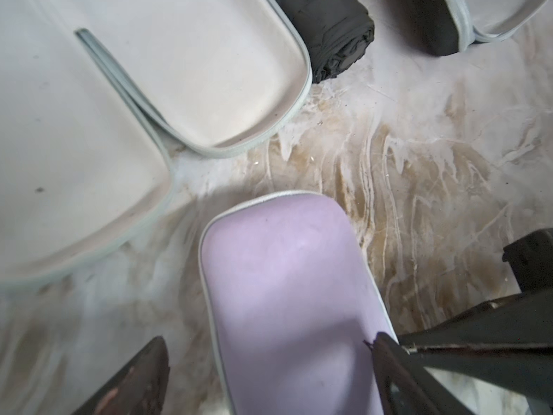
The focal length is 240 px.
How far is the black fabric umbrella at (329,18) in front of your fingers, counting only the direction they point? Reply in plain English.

Estimated 11.6 cm.

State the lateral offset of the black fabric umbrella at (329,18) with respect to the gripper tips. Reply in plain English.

That's 3.5 cm right.

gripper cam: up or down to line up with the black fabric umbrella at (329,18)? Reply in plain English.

Direction: up.

